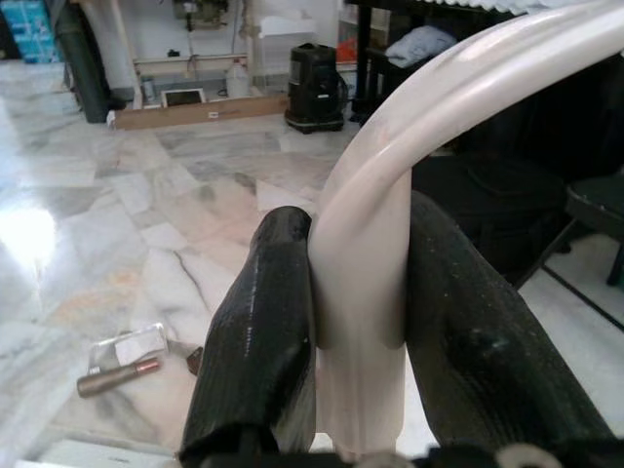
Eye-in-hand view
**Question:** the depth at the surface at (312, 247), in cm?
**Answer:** 7.0 cm

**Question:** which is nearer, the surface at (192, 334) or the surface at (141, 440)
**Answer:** the surface at (141, 440)

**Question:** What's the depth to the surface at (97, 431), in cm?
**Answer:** 74.5 cm

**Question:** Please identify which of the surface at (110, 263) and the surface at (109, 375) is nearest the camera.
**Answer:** the surface at (109, 375)

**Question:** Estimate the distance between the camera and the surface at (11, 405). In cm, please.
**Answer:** 78.9 cm

